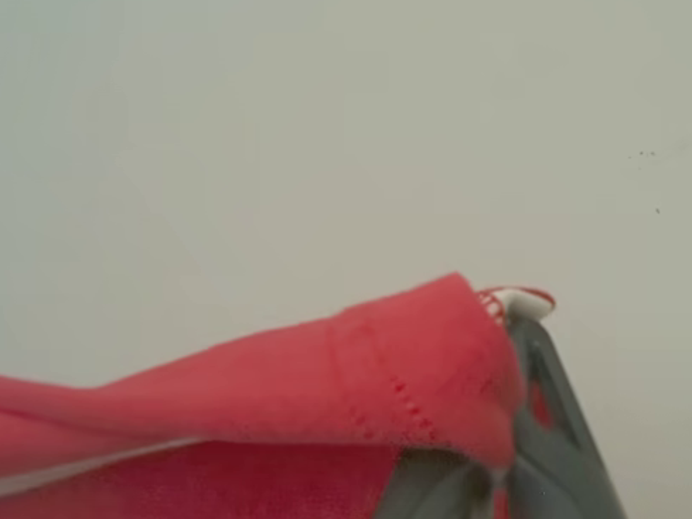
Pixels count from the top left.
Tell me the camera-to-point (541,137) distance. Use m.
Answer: 0.237 m
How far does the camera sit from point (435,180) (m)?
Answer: 0.242 m
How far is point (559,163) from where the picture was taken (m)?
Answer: 0.235 m
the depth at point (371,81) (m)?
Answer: 0.255 m
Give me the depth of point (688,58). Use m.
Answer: 0.224 m
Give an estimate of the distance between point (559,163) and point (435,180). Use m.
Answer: 0.044 m
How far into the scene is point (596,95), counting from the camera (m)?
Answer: 0.232 m
